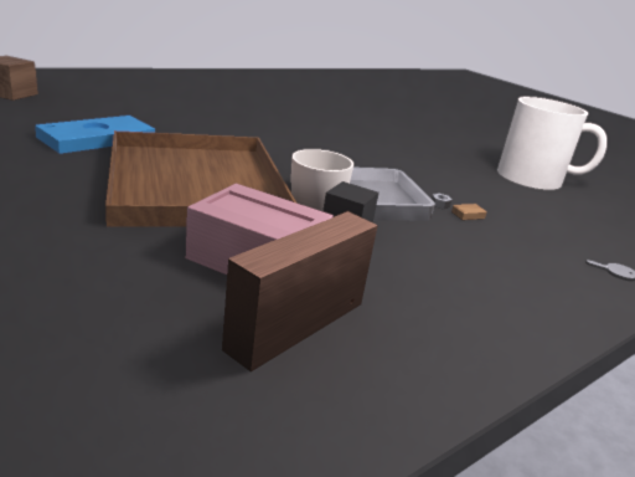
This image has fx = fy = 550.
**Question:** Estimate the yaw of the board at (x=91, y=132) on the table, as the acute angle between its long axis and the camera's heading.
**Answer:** 40°

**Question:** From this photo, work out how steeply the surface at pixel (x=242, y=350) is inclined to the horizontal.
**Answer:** 90°

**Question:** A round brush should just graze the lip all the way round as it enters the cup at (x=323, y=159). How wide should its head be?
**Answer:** 2.4 in

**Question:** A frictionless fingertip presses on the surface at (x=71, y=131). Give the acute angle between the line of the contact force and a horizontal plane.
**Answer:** 90°

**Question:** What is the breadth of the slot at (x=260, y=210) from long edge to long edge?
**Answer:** 1.3 in

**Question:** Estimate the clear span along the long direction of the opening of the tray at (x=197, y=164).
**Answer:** 8.0 in

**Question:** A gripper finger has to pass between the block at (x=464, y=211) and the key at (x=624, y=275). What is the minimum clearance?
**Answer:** 4.4 in

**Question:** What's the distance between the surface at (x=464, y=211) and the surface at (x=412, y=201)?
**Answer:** 2.3 in

